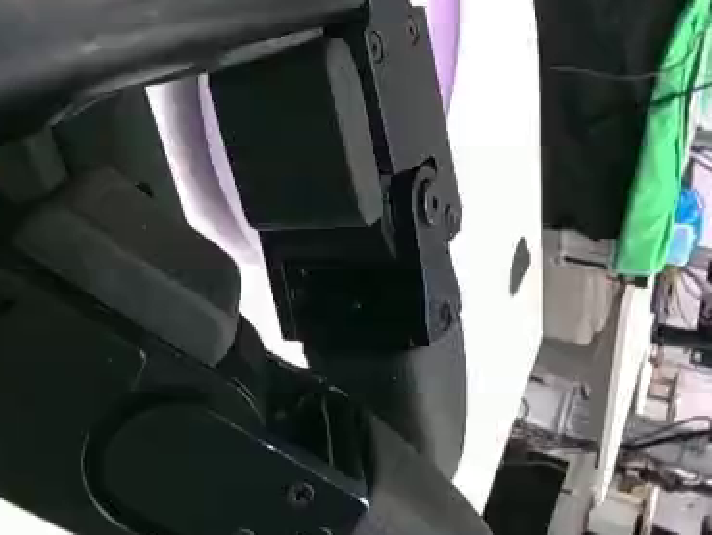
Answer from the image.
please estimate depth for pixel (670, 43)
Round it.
32 inches.

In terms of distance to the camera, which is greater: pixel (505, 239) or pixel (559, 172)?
Pixel (559, 172) is farther.

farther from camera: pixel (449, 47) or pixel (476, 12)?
pixel (476, 12)

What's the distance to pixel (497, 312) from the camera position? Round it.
It's roughly 25 inches from the lens.

